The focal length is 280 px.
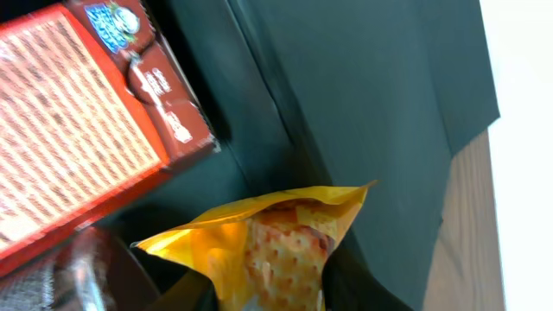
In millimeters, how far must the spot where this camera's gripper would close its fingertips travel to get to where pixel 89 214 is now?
67

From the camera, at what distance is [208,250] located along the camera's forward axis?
3.04 inches

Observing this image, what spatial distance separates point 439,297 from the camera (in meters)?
0.270

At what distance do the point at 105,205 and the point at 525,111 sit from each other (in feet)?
1.073

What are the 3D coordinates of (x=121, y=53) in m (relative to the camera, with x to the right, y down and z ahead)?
(-0.050, -0.033, 0.090)

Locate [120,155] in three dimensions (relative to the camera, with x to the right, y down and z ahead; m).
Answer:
(-0.053, 0.001, 0.096)

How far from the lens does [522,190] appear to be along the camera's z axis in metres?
0.275

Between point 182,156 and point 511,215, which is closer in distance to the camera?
point 182,156

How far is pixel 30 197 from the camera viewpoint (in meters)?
0.086

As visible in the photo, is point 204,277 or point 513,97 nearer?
point 204,277

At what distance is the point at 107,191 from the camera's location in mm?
97

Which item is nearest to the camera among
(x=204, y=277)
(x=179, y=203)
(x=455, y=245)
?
(x=204, y=277)

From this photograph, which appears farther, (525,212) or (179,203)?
(525,212)

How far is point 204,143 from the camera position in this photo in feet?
0.359

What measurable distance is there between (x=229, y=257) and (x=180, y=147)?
47 mm

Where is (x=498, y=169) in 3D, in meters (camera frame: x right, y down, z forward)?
(0.228, 0.016, 0.281)

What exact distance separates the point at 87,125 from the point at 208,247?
0.183 ft

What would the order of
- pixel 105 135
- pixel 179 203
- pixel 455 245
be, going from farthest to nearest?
pixel 455 245, pixel 179 203, pixel 105 135

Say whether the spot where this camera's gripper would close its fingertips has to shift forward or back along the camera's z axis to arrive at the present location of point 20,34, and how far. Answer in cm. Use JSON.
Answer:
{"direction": "back", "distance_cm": 1.8}

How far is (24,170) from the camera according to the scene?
8.4 centimetres

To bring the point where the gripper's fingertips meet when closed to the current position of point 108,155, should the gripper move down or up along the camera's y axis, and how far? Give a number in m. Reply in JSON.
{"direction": "up", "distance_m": 0.035}

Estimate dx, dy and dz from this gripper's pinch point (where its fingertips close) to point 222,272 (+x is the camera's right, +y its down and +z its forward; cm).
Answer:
(-1.3, -0.3, -2.1)

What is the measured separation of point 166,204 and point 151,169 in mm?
49

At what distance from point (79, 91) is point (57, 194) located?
0.034 metres

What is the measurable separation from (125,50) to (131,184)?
0.046m

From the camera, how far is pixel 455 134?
23.7 cm

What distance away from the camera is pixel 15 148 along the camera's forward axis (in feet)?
0.268
